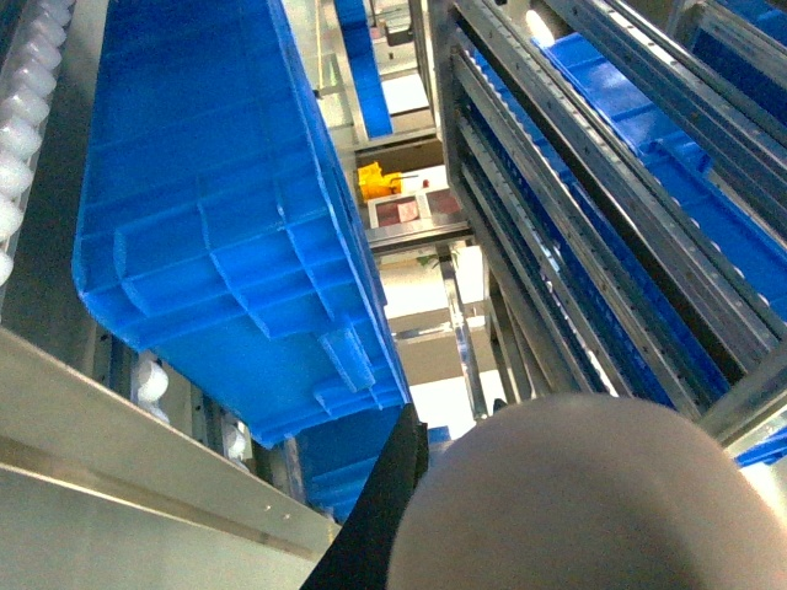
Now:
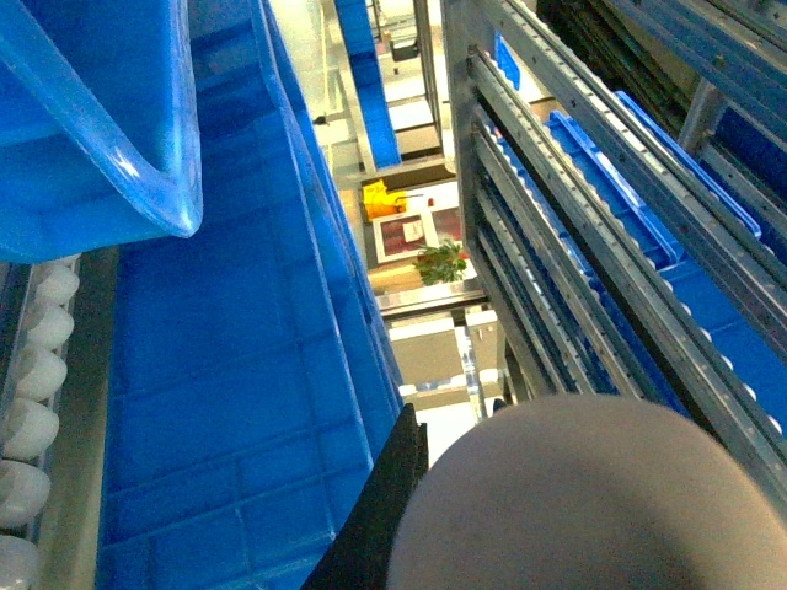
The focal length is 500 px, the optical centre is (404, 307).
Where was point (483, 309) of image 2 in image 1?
[468, 244]
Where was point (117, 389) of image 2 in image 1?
[94, 141]
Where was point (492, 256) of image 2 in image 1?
[474, 186]
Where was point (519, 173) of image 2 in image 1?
[497, 87]
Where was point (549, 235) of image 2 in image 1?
[525, 142]
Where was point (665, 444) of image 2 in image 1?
on the gripper
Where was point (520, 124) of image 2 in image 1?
[494, 23]
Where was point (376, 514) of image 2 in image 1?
on the gripper
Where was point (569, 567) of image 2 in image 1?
on the gripper
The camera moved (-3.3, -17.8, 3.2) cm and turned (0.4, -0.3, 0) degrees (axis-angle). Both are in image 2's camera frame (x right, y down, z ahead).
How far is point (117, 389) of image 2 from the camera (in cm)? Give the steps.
Same point in image 1: (94, 141)
Lens distortion: small
With the camera's turn undone = (94, 141) rotated by (-0.4, 0.3, 0) degrees = (98, 145)
Parallax in y = 145 - 389 = -244 px
Pixels from centre = 145 - 307 = -162 px
Depth = (focal length · move down - pixels from centre · move ahead) / parallax = (500 · (-17.8) - (-162) · 3.2) / (-244) = (-8900 - (-518.4)) / (-244) = -8381.6 / (-244) = 34.4 cm
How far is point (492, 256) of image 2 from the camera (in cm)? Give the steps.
Same point in image 1: (474, 186)
Lens distortion: small
With the camera's turn undone = (474, 186) rotated by (-0.4, 0.3, 0) degrees = (477, 190)
Parallax in y = 190 - 256 = -66 px
Pixels from centre = 190 - 307 = -117 px
Depth = (focal length · move down - pixels from centre · move ahead) / parallax = (500 · (-17.8) - (-117) · 3.2) / (-66) = (-8900 - (-374.4)) / (-66) = -8525.6 / (-66) = 129.2 cm
